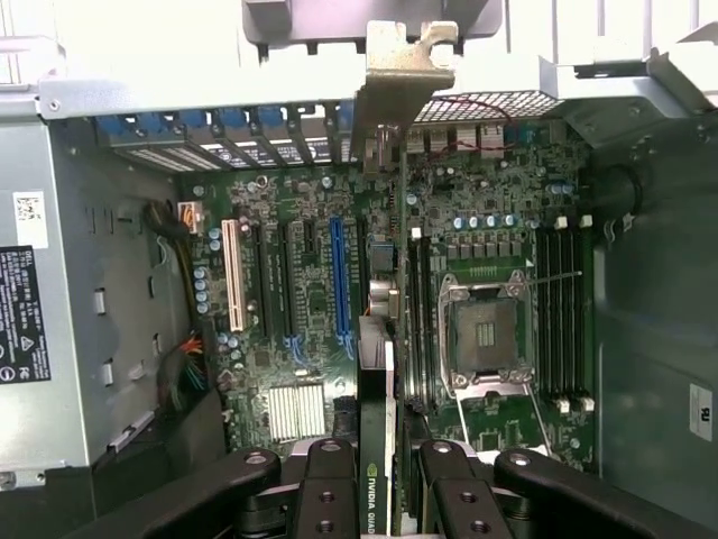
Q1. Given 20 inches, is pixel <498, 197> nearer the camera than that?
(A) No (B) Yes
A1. B

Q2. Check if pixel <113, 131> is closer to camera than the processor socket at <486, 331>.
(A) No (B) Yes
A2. B

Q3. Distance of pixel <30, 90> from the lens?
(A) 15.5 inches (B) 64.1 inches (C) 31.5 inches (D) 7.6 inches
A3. D

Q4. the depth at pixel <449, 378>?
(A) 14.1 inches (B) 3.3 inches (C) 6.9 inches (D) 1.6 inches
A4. A

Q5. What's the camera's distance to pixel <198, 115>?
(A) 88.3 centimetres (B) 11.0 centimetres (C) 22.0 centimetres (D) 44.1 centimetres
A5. C

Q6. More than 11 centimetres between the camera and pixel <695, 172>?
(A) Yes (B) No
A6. A

